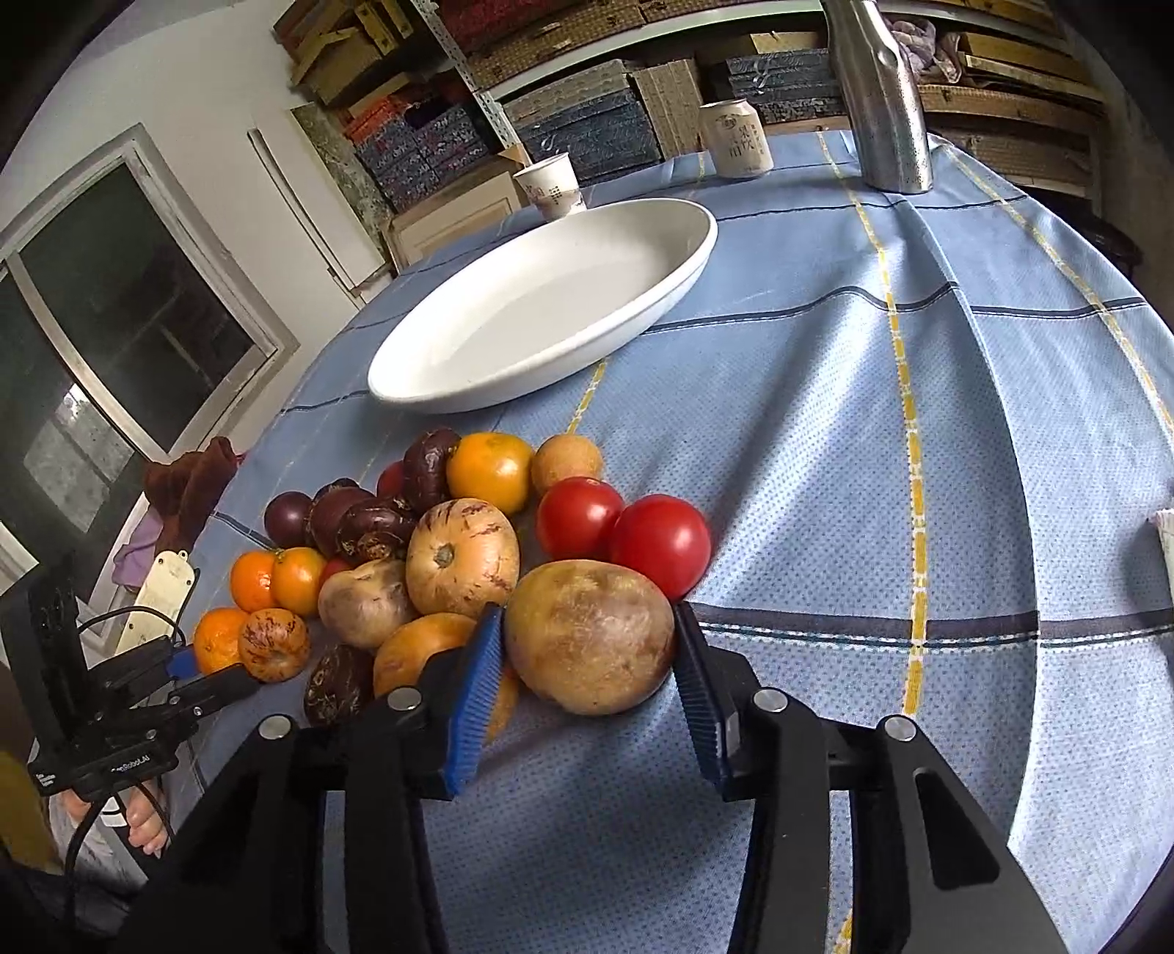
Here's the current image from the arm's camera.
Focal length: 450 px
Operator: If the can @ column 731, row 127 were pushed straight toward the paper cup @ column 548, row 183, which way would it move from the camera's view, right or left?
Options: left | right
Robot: left
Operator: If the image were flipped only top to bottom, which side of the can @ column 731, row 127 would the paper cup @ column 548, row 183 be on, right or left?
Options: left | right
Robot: left
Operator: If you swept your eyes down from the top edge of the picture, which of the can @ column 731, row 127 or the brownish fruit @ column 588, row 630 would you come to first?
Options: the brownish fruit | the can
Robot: the can
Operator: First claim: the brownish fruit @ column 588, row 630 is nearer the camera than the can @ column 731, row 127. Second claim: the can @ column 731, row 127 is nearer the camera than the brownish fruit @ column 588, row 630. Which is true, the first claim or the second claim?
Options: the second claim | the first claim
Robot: the first claim
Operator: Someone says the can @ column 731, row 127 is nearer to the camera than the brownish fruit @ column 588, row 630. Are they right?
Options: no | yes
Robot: no
